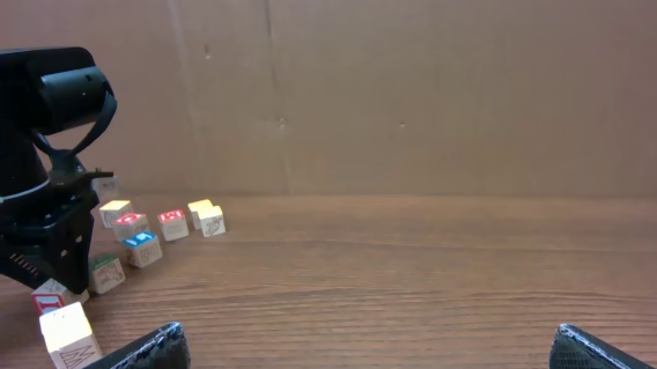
**Question:** Would the gripper still be short of the wooden block at (73, 347) after advancing 0.07 m in the direction it points? Write 1 for yes and 0 for no.
**Answer:** 1

**Question:** need the TCP aimed at the wooden block at (73, 347), camera frame up or down?
**Answer:** down

**Question:** From the jaws, how far left or right is the wooden block at (73, 347) in m?
**Answer:** 0.241 to the left

